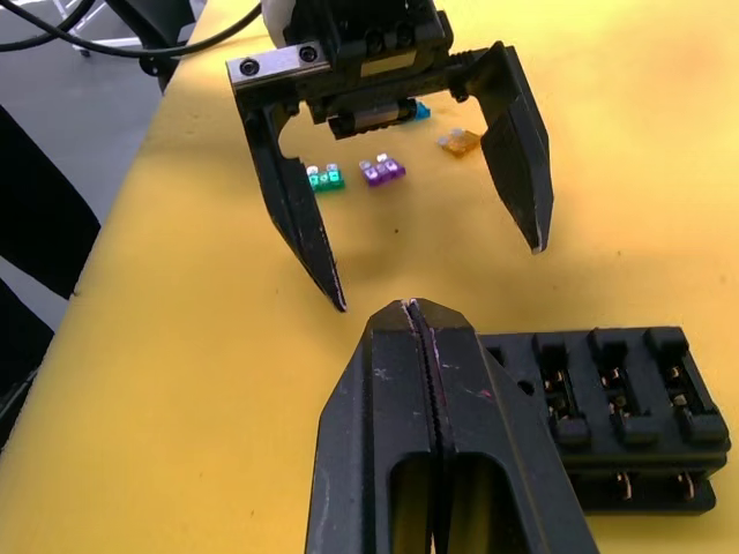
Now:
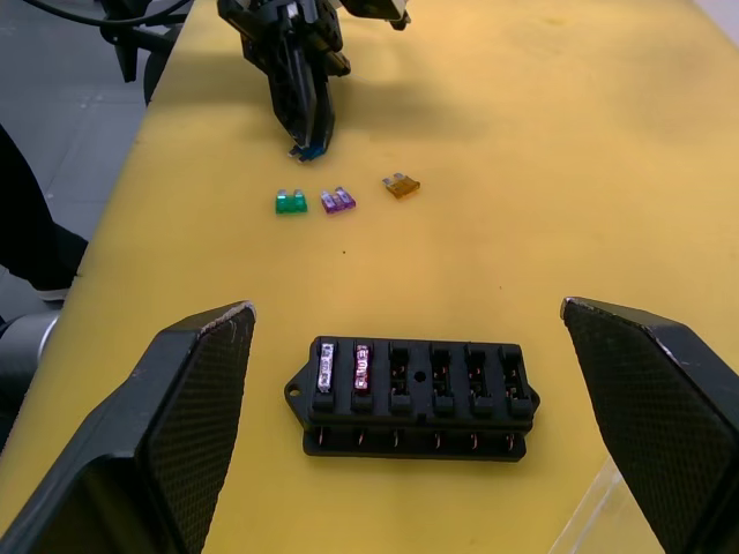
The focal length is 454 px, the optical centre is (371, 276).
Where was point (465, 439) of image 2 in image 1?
[610, 483]
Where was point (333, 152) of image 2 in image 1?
hidden
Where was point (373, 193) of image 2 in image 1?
[427, 155]
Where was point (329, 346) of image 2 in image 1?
hidden
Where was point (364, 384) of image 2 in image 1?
hidden
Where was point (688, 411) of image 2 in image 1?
on the gripper
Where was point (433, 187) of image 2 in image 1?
hidden
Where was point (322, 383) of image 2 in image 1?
hidden
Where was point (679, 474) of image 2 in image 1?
on the gripper
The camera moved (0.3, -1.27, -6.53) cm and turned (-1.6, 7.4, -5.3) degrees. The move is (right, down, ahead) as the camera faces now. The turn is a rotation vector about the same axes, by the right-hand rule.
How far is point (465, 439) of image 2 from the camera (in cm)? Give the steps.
Match in image 1: (610, 483)
Lens distortion: small
With the camera's turn undone = (610, 483) rotated by (1.6, -7.4, 5.3) degrees = (519, 474)
Disparity in x = 519 - 465 = 54 px
Pixels from centre = 519 - 371 = 148 px
Depth = (focal length * move right - pixels from centre * move ahead) / disparity = (454 * 0.3 - 148 * (-6.53)) / 54 = (136.2 - (-966.44)) / 54 = 1102.64 / 54 = 20.4 cm
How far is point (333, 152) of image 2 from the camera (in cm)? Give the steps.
Match in image 1: hidden, so can't triangulate
Depth ~ 32.6 cm
